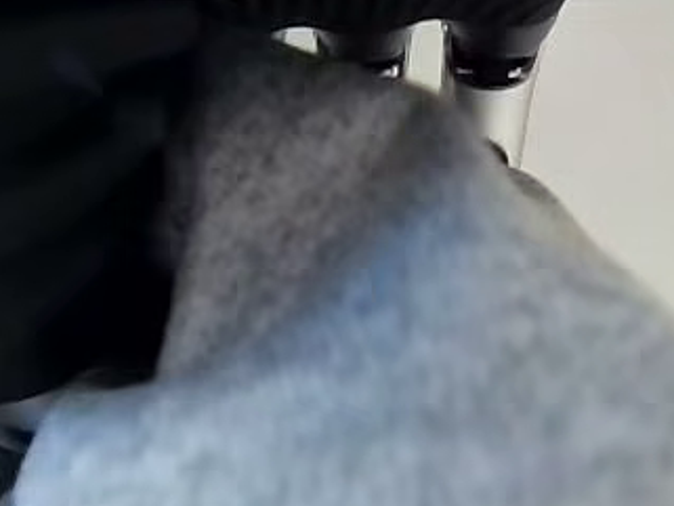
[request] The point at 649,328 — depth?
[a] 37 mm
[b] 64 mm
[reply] b
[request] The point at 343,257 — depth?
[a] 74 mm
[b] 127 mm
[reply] a
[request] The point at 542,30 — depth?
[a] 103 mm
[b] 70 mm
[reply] a
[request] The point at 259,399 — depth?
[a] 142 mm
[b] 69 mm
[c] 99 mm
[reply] b
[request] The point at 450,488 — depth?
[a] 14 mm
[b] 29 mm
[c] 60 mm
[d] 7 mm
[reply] c
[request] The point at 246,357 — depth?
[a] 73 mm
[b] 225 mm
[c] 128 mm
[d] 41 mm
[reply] a
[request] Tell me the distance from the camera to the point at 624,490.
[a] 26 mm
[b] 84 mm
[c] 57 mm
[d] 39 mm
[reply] c
